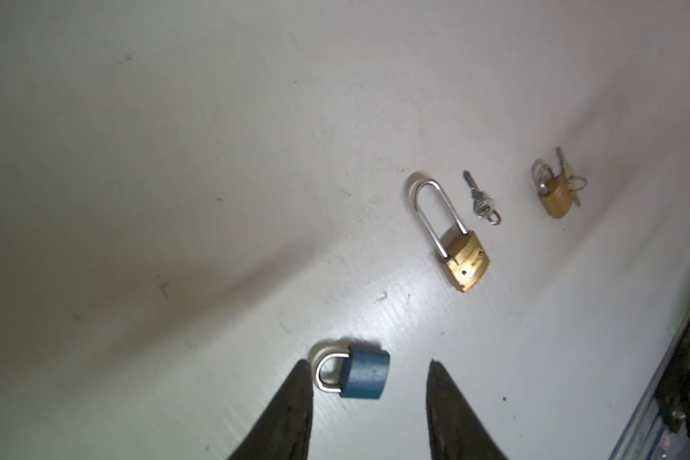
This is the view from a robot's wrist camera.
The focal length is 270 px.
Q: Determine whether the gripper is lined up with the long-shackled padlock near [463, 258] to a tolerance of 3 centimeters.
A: nope
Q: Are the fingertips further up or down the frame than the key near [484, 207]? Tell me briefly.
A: The fingertips are further down in the frame.
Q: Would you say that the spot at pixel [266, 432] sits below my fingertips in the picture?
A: Yep.
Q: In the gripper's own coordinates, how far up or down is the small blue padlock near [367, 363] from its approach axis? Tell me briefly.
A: Shift 4 centimeters down.
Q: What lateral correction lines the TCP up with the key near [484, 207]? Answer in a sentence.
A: Lining my fingers up with the key near [484, 207] takes a sideways move of 8 centimeters to the right.
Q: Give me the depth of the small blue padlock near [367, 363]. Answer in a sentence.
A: The camera sees the small blue padlock near [367, 363] at a depth of 14 centimeters.
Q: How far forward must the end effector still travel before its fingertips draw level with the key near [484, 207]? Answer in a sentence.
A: For the fingertips to be even with the key near [484, 207], the arm must advance 11 centimeters.
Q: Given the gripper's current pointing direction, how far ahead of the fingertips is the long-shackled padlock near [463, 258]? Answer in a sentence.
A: The axial distance from the jaws to the long-shackled padlock near [463, 258] is 8 centimeters.
